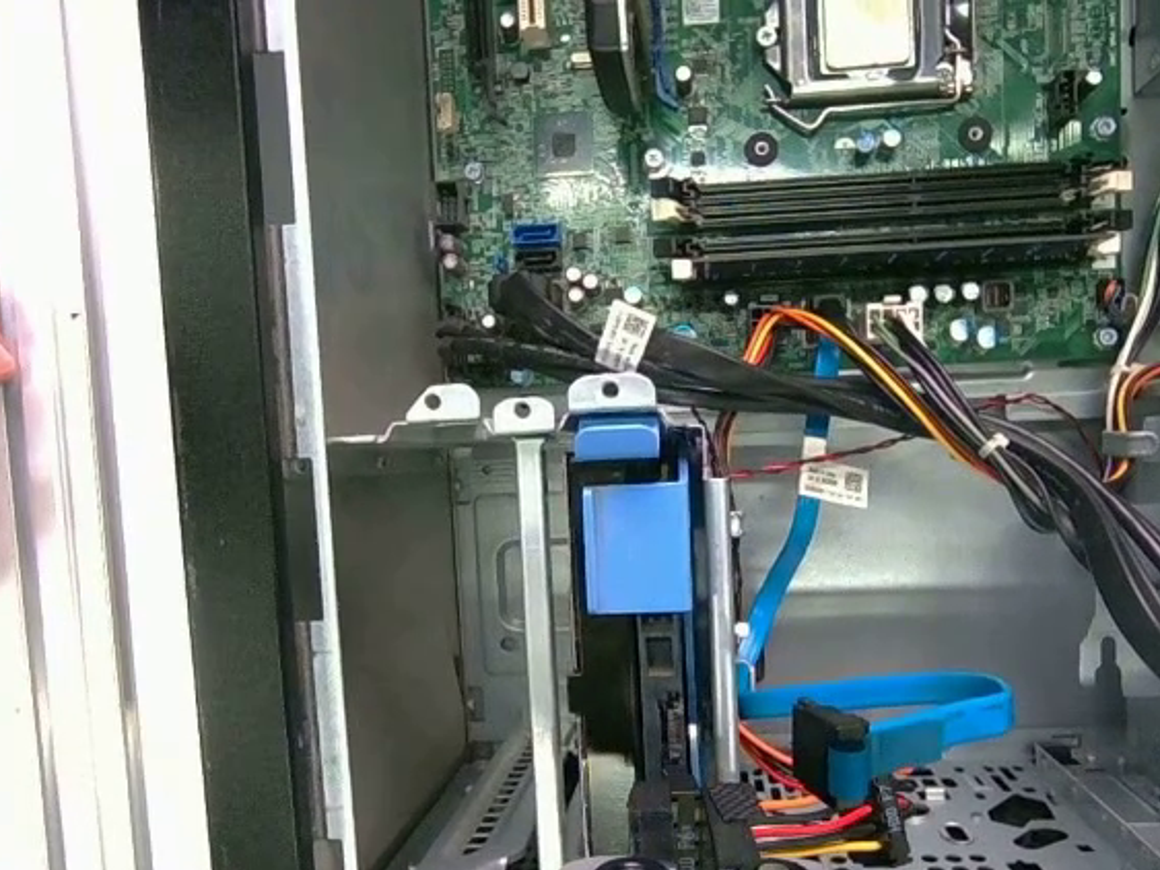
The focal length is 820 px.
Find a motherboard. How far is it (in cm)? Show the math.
Location: (707, 163)
Opposite edges: (437, 182), (1130, 182)
Apparent size = 1130 − 437 = 693 px
True size ≈ 23.9 cm
Depth = focal length × true size ÷ apparent size = 820 × 23.9 ÷ 693 = 28.3 cm
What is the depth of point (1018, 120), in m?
0.29
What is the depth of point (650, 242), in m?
0.30
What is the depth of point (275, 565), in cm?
15.3
